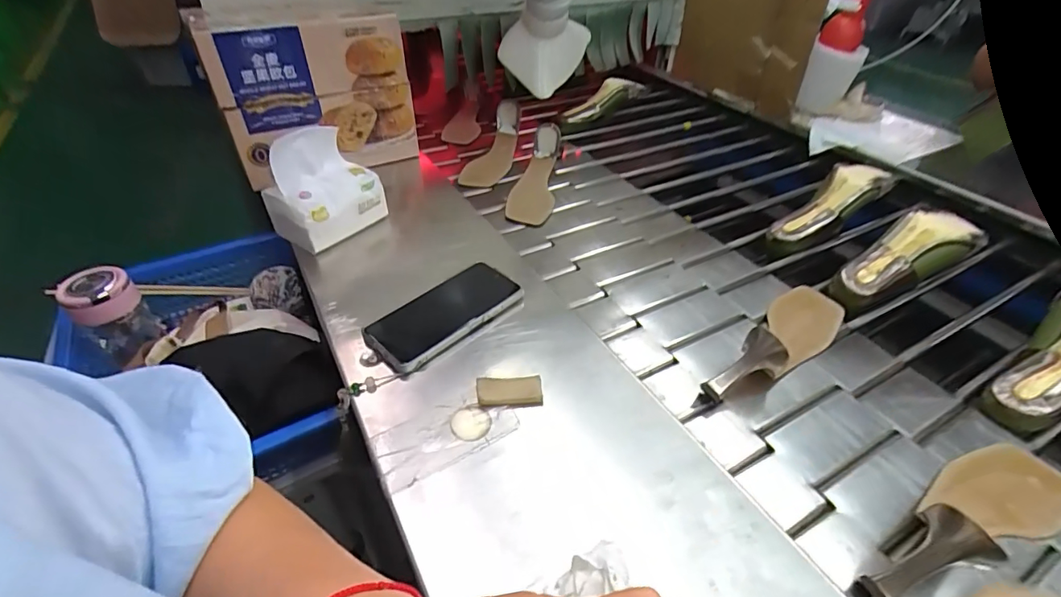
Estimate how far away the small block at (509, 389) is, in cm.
45.4
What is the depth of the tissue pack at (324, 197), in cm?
62.6
